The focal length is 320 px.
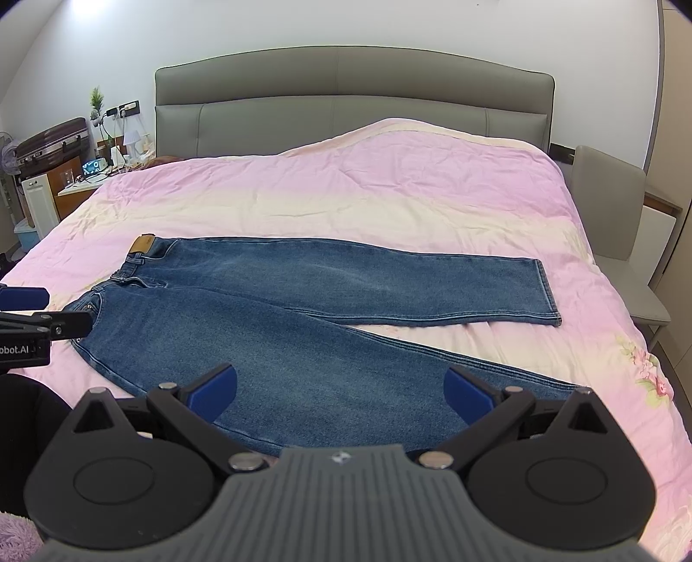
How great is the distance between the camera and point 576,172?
954 millimetres

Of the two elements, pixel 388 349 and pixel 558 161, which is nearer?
pixel 388 349

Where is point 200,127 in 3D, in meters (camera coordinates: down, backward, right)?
(-0.781, -1.281, -0.689)

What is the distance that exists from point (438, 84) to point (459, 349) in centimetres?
117.5

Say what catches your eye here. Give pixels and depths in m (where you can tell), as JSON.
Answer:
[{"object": "potted plant", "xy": [96, 101]}, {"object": "small lamp", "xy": [131, 139], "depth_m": 1.459}, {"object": "wrinkled pink-and-cream quilt", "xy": [389, 190], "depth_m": 0.882}, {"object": "dark suitcase", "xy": [52, 143]}, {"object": "pale wall", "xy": [302, 26], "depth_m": 1.128}, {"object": "padded grey headboard", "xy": [355, 103], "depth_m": 1.187}]

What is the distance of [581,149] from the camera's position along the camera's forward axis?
0.915 m

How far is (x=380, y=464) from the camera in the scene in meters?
0.055

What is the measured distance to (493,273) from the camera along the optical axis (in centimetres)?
60.3

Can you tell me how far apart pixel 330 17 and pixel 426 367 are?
1.535m

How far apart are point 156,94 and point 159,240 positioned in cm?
123.2

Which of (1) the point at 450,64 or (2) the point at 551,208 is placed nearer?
(2) the point at 551,208

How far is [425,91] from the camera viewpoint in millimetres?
1139

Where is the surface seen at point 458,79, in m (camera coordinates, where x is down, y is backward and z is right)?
(-0.898, -1.087, 0.478)

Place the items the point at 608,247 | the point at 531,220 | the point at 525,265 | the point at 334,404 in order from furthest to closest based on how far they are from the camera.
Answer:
the point at 608,247, the point at 531,220, the point at 525,265, the point at 334,404

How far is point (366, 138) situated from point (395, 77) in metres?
0.392

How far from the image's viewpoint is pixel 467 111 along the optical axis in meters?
1.133

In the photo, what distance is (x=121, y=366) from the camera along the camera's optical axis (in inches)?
15.68

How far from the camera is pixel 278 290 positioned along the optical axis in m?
0.567
